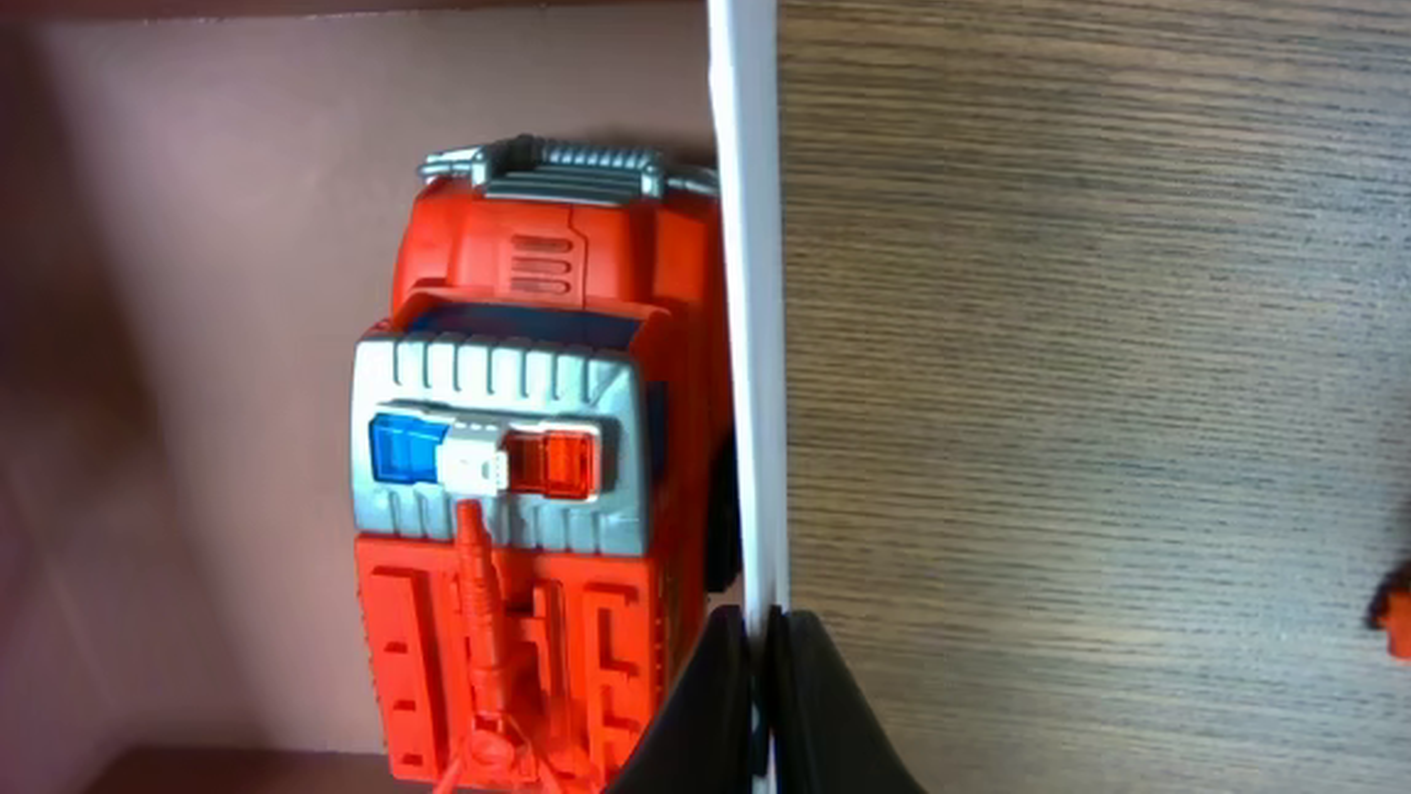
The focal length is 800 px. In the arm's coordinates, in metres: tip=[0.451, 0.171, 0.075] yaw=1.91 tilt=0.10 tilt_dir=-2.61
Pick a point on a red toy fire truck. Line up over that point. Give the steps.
Red toy fire truck: pixel (544, 470)
Going straight down, the gripper lands at: (788, 382)
Gap right in the picture ≈ -0.033 m
Gap up in the picture ≈ 0.013 m, ignoring height (the point only appears below the landing spot because of the viewpoint)
Picture right, in the arm's axes = (cos(yaw), sin(yaw)) = (cos(1.91), sin(1.91)) = (-0.333, 0.943)
Picture up, in the arm's axes = (-sin(yaw), cos(yaw)) = (-0.943, -0.333)
Move = gap right × picture right + gap up × picture up = -0.033 × (-0.333, 0.943) + 0.013 × (-0.943, -0.333) = (-0.001, -0.035) m
Goal = tip + move = (0.451, 0.171) + (-0.001, -0.035) = (0.450, 0.136) m
Length of the move = √((-0.001)² + (-0.035)²) = 0.035 m
Lined up before the move (within 0.02 m)? 0.035 ≥ 0.02, so no
